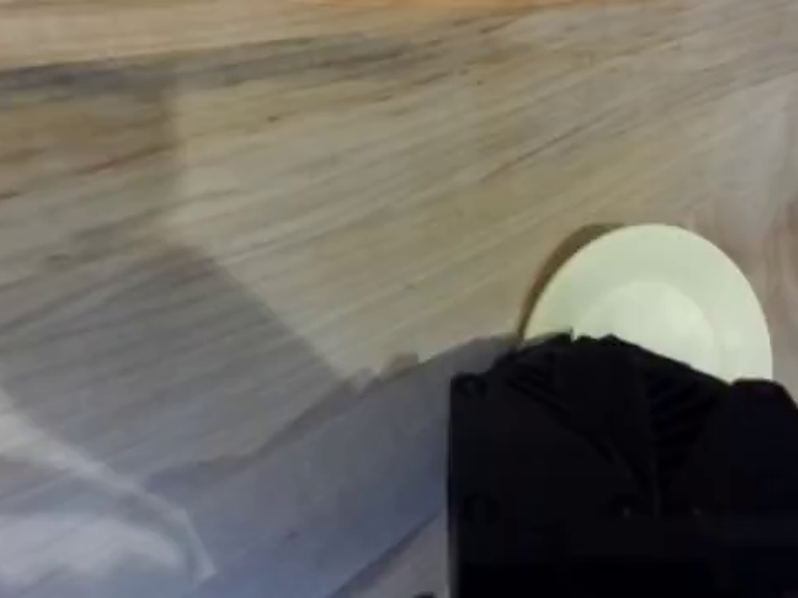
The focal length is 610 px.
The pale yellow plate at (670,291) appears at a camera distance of 20 cm.
